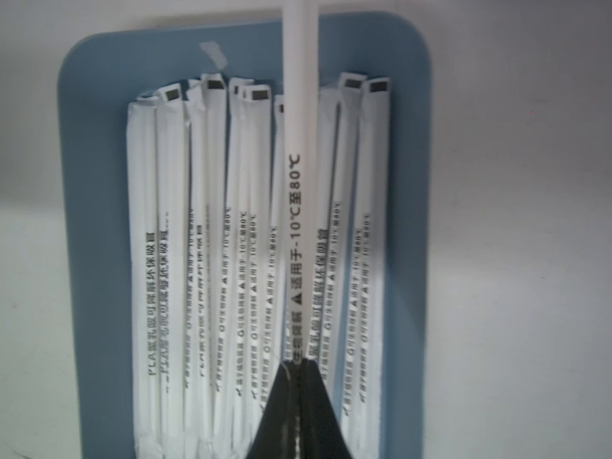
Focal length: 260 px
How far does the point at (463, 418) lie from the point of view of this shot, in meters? About 0.173 meters.
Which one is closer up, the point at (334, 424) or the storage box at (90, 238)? The point at (334, 424).
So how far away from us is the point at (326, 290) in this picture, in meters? About 0.162 meters.
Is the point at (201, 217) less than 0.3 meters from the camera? Yes.
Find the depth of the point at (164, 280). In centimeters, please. About 16.2 centimeters.
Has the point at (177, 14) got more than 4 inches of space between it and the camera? Yes.
